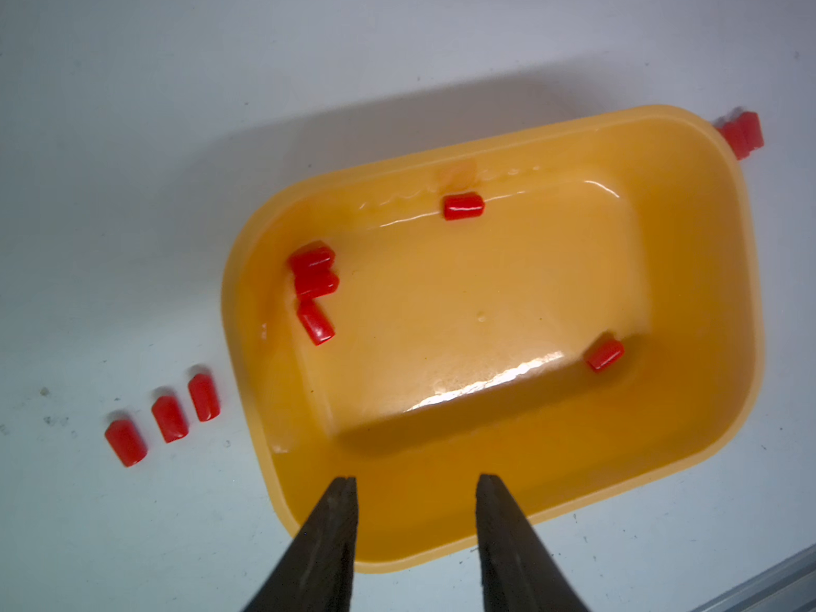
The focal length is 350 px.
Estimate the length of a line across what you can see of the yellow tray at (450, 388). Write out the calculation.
Actual size ~ 24.8 cm
Opposite edges: (242, 401), (757, 276)
Apparent size = sqrt((757 - 242)**2 + (401 - 276)**2) = 530 px
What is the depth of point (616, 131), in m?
0.164
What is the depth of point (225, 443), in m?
0.205
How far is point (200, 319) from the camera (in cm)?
19.8
